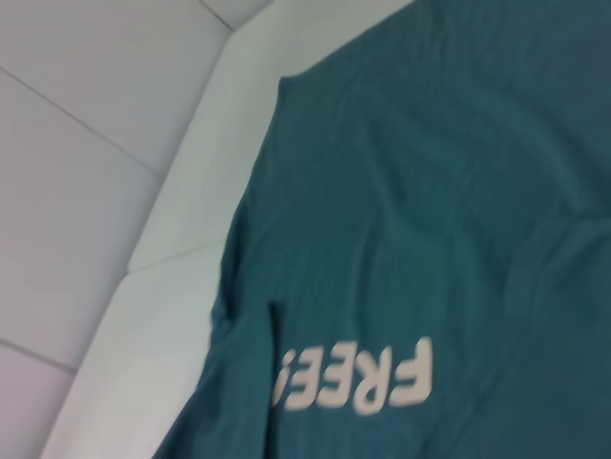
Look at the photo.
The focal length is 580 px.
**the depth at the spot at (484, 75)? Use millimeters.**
I'd estimate 528 mm.

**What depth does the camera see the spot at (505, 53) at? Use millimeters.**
Close to 525 mm.

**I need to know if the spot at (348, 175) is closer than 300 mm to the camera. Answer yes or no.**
No

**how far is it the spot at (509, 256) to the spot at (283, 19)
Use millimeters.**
It comes to 787 mm.

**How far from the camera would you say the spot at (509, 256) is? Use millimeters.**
403 mm or so.

